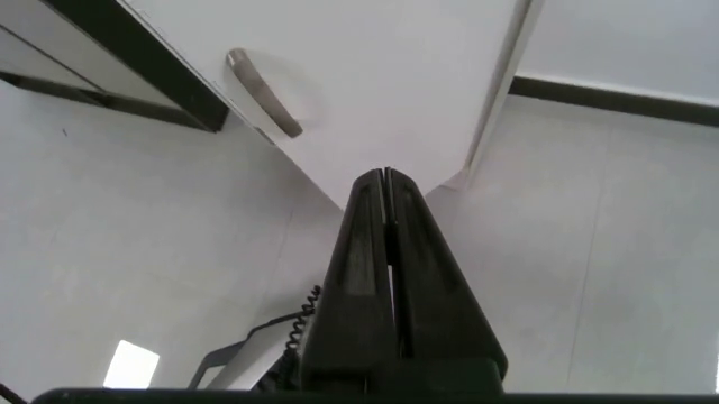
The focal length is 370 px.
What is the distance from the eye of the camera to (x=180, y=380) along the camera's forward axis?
1025mm

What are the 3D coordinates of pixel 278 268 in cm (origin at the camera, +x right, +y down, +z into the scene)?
(-22.4, 19.3, 103.5)

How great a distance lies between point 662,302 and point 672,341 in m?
0.087

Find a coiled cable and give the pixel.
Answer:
[298, 322]

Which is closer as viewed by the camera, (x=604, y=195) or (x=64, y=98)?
(x=604, y=195)

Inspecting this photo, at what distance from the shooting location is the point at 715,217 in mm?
876

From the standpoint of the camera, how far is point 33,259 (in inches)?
47.75

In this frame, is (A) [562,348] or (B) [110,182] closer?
(A) [562,348]

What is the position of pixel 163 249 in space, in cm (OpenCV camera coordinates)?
(-59.3, 15.1, 112.0)

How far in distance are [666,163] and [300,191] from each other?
96.0cm

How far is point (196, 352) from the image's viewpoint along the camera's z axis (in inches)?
40.67

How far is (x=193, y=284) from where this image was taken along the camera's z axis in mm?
1076

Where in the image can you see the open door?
[382,79]

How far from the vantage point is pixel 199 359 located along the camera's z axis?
1.026 metres

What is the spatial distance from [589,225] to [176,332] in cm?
116.2

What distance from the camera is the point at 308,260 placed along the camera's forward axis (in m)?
1.021

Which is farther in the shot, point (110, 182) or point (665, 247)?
point (110, 182)

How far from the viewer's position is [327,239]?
40.03 inches

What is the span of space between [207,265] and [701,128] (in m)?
1.367
